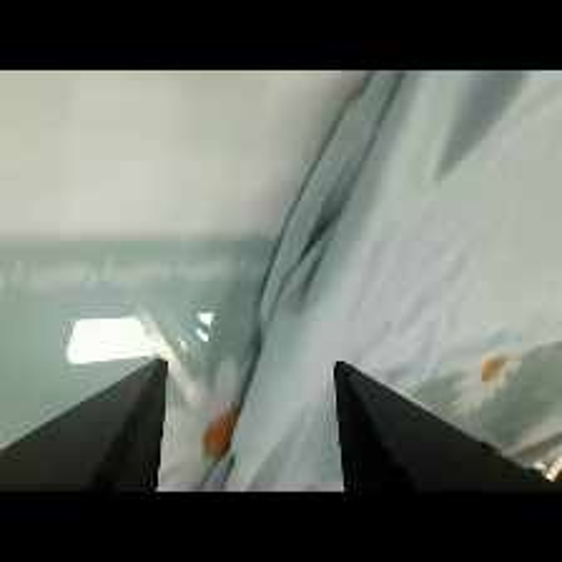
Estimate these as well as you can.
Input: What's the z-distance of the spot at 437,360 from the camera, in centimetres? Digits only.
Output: 46.5
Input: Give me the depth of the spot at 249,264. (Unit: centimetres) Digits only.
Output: 29.4
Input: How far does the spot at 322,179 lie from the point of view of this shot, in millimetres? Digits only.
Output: 296
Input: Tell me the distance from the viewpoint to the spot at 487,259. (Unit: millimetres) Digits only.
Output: 437
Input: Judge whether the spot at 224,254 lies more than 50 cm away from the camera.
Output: no
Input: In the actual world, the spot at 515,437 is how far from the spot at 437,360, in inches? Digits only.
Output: 11.6
